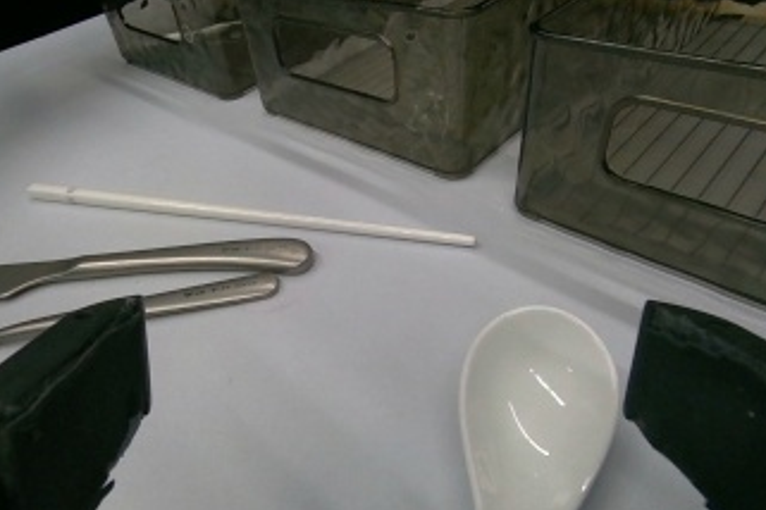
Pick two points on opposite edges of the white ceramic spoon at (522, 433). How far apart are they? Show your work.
Actual span: about 3.8 cm
Edges: (461, 433), (612, 433)
Span in the image = 612 - 461 = 151 px
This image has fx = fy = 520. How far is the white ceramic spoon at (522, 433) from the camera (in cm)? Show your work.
Distance = focal length * actual span / span in the image = 520 * 3.8 / 151 = 13.1 cm
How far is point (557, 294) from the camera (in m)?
0.19
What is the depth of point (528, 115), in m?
0.19
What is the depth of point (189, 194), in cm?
27.3
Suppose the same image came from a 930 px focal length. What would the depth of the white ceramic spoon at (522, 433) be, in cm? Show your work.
Distance = focal length * actual span / span in the image = 930 * 3.8 / 151 = 23.4 cm
